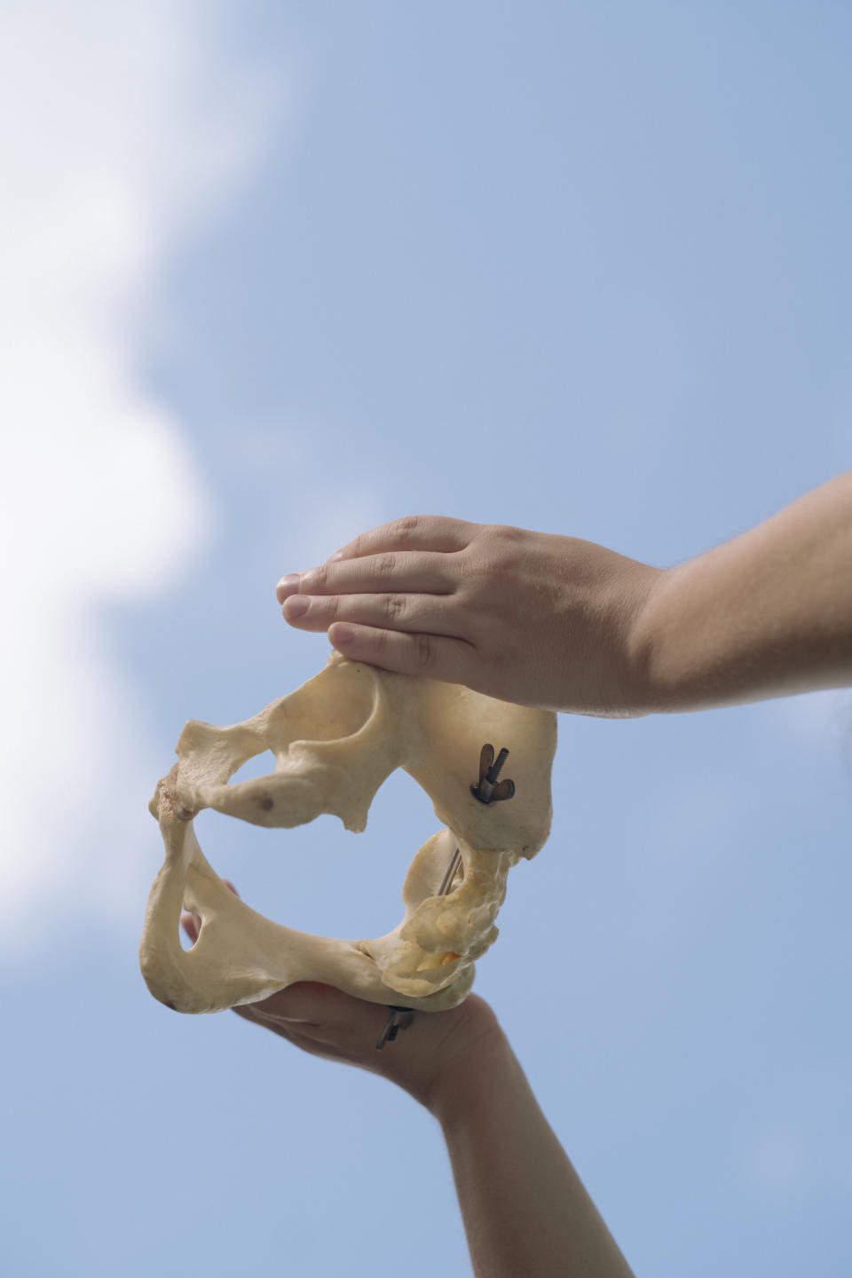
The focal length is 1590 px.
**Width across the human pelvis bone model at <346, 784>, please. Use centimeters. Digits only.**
22

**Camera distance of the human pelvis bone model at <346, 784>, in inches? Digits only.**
28

